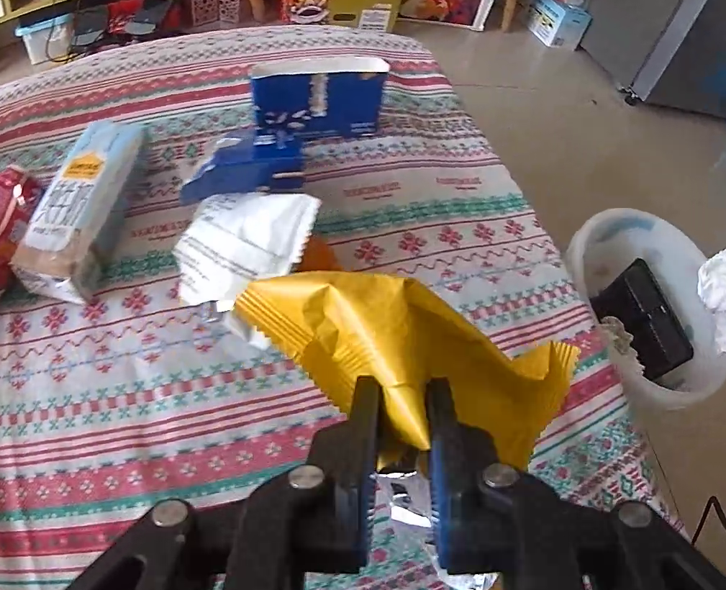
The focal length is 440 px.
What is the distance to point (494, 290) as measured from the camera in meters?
0.268

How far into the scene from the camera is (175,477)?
0.616 ft

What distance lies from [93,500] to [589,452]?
272 millimetres

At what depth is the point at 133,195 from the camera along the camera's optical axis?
0.255 m

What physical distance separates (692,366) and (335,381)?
38.4 cm

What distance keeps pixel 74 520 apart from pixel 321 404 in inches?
5.79

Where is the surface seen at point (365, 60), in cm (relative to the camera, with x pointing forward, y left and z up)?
(27.6, 0.1, 16.1)

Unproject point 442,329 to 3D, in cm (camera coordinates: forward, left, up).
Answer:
(11.8, -2.1, -0.9)

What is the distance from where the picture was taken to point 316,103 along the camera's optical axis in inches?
11.12

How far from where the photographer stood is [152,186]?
0.271m

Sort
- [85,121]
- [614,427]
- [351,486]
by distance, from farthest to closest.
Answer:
[85,121] → [614,427] → [351,486]

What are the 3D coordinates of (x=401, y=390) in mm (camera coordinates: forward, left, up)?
(105, -9, -23)

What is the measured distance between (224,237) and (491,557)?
194 millimetres

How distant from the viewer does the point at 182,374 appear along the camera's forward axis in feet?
0.699

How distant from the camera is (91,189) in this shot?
0.218m

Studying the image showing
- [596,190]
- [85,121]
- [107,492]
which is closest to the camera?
[107,492]

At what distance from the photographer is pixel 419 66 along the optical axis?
0.398 metres

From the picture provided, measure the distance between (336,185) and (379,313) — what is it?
19.4 centimetres

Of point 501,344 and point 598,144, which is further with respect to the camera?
point 598,144

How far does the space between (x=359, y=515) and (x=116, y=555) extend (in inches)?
1.73

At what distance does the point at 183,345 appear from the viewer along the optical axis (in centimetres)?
22.2

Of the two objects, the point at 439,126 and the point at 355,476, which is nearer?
the point at 355,476

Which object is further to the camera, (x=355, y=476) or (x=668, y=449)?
(x=668, y=449)
